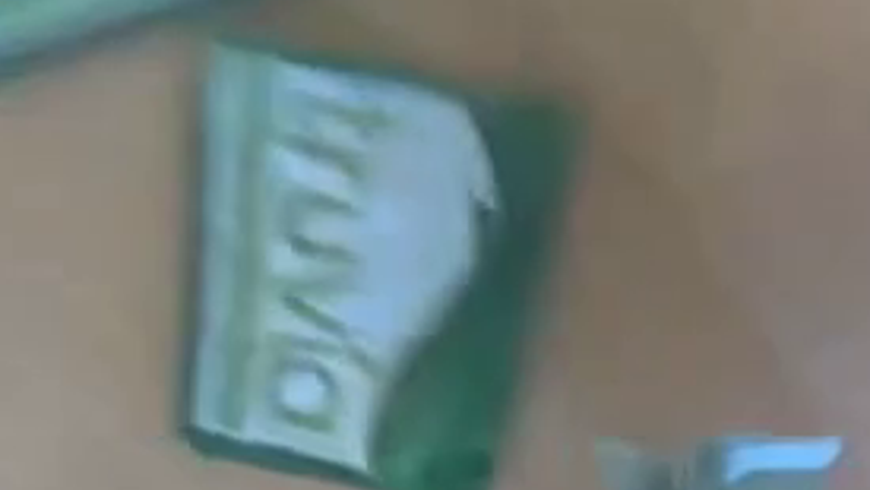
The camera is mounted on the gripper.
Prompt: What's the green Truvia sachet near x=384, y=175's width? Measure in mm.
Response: The width of the green Truvia sachet near x=384, y=175 is 38 mm.

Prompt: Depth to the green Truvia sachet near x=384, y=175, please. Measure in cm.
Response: In camera coordinates, the green Truvia sachet near x=384, y=175 has a depth of 11.0 cm.

